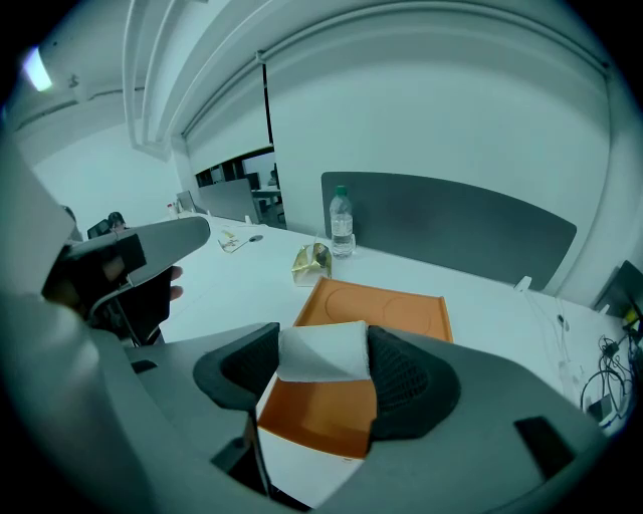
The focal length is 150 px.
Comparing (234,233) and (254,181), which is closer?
(234,233)

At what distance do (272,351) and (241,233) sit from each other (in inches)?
32.03

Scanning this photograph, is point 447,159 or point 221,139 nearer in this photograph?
point 447,159

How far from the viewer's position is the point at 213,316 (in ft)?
1.113

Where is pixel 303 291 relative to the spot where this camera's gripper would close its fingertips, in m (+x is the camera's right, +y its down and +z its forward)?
(-0.040, 0.053, 0.294)

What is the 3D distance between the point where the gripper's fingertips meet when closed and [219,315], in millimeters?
371

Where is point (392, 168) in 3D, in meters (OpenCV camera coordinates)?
(0.303, -0.361, 0.573)

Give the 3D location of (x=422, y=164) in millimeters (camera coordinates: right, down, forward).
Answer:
(405, -354, 498)

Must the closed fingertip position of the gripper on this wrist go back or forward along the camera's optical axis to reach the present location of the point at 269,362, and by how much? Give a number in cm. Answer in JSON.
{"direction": "back", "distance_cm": 2.9}

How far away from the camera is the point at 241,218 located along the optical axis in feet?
2.890

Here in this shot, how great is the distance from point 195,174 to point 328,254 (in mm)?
2505

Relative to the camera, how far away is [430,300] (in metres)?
0.249

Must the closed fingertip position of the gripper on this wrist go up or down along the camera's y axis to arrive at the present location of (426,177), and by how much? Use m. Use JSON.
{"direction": "up", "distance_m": 0.241}

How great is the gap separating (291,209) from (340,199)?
67.3 cm

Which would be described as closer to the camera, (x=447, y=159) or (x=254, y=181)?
(x=447, y=159)

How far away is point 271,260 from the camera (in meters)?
0.536

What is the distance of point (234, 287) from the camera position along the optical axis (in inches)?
16.91

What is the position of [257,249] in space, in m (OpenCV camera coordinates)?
(-0.267, -0.011, 0.612)

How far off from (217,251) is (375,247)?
67.7cm

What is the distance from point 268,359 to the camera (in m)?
0.076

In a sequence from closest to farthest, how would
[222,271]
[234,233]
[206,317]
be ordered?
[206,317] < [222,271] < [234,233]

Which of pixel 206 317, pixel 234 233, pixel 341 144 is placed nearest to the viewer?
pixel 206 317

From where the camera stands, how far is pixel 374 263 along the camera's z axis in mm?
475

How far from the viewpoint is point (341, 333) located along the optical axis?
0.088 m

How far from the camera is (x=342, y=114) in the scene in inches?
21.73

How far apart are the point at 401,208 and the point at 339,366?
0.425 metres

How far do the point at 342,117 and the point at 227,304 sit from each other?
857 mm
